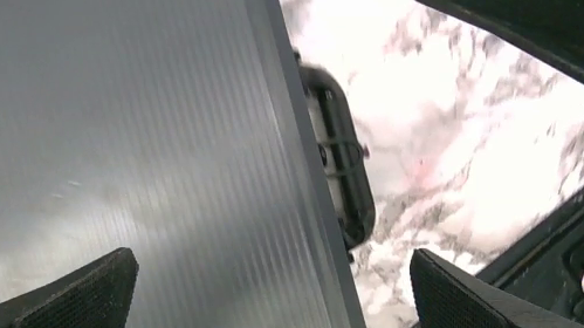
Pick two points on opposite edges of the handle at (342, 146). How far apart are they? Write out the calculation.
Physical span ≈ 13.6 cm
Endpoints: (321, 68), (367, 240)
Span in pixels = √((367 - 321)² + (240 - 68)²) = 178 px
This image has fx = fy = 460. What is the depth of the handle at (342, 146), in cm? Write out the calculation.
Distance from the camera = focal length × physical span / span in pixels = 460 × 13.6 / 178 = 35.1 cm
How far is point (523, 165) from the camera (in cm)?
40.8
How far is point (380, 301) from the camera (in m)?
0.374
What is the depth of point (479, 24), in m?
0.144
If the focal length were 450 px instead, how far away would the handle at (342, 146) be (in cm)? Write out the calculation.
Distance from the camera = focal length × physical span / span in pixels = 450 × 13.6 / 178 = 34.4 cm
